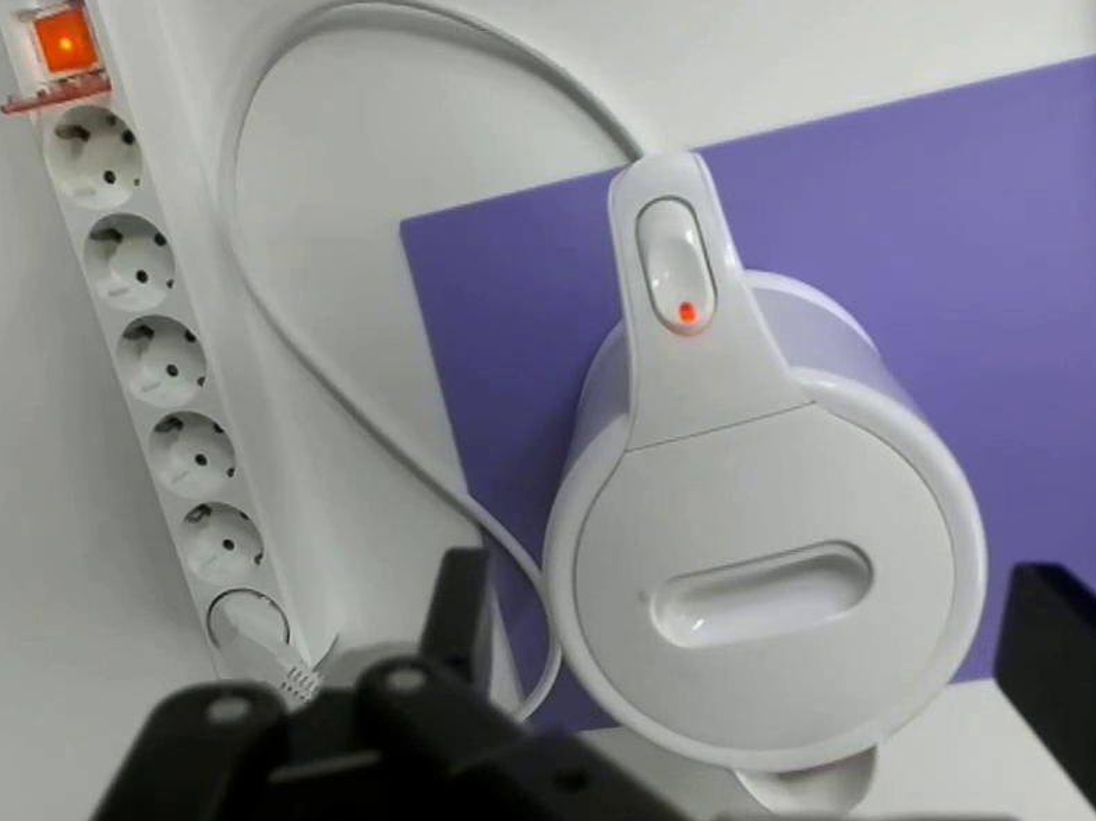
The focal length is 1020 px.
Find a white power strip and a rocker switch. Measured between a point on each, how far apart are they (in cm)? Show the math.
White power strip: pixel (159, 354), depth ≈ 45.1 cm
Rocker switch: pixel (672, 250), depth ≈ 26.3 cm
Gap across the image ≈ 20.6 cm
Depth gap = 45.1 − 26.3 = 18.8 cm
Distance = √(gap across the image² + depth gap²) = √(20.6² + 18.8²) = 27.9 cm
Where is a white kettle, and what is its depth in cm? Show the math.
Location: (766, 495)
Edges: (578, 438), (978, 512)
Span in pixels = √((978 − 578)² + (512 − 438)²) = 407 px
True span ≈ 11.0 cm
Distance = focal length × true span / span in pixels = 1020 × 11.0 / 407 = 27.6 cm
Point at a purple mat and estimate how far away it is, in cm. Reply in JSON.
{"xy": [1003, 258], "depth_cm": 41.5}
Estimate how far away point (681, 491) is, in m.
0.28
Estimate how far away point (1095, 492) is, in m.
0.44
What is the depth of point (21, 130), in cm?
45.0
